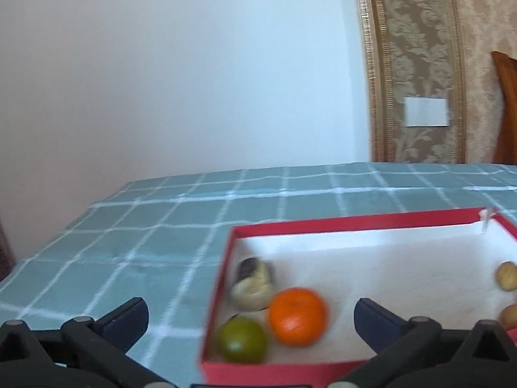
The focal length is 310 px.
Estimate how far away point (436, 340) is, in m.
0.081
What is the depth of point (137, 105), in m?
0.778
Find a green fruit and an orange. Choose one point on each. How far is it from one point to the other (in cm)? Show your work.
Green fruit: pixel (242, 340), depth: about 19.0 cm
Orange: pixel (296, 313), depth: about 20.1 cm
Difference in the image plane: about 3.8 cm
Depth difference = 20.1 - 19.0 = 1.1 cm
Straight-line distance = sqrt(difference in the image plane^2 + depth difference^2) = sqrt(3.8^2 + 1.1^2) = 4.0 cm
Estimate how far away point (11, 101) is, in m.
0.685
